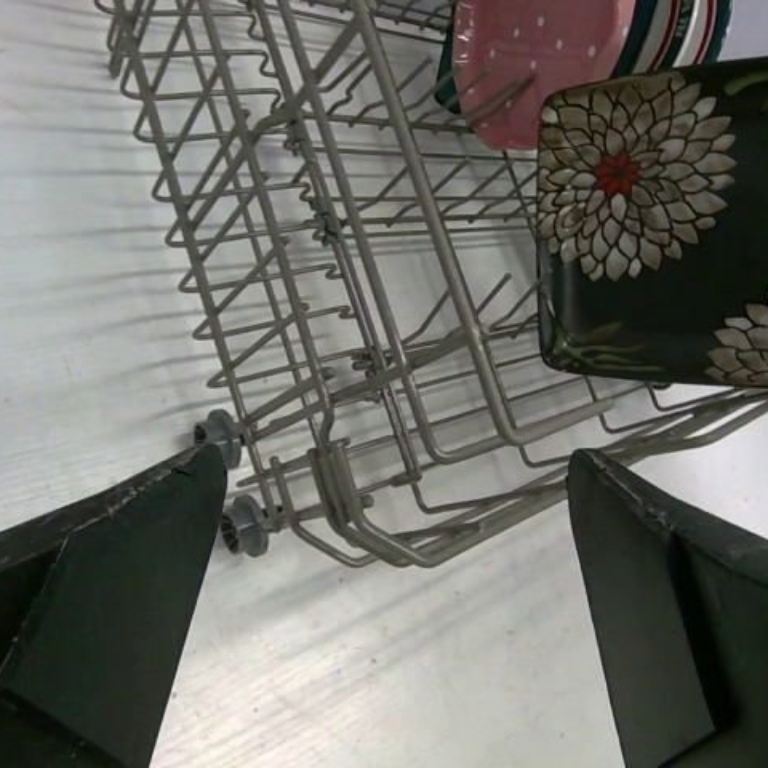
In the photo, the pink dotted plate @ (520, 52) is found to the right of the gripper.
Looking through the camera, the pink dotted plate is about 48.3 cm away.
